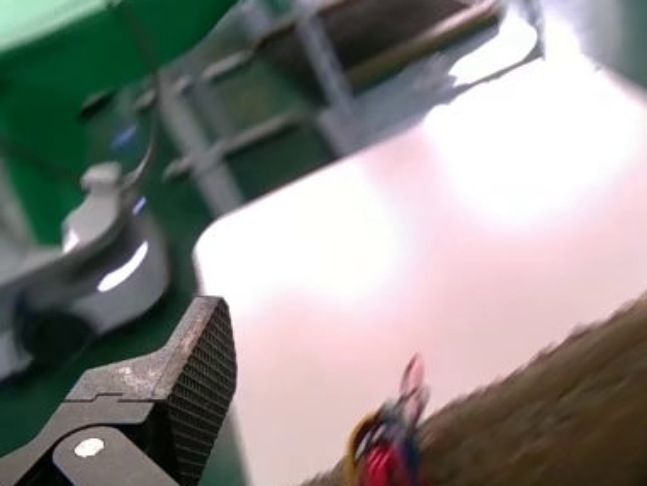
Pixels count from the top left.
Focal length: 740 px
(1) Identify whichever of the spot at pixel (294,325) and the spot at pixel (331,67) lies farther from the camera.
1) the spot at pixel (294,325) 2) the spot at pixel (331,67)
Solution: 2
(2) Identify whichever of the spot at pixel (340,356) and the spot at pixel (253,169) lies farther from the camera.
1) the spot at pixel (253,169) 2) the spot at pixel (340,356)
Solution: 1
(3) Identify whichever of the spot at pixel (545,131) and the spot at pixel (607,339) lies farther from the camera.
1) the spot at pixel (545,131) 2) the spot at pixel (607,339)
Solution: 1
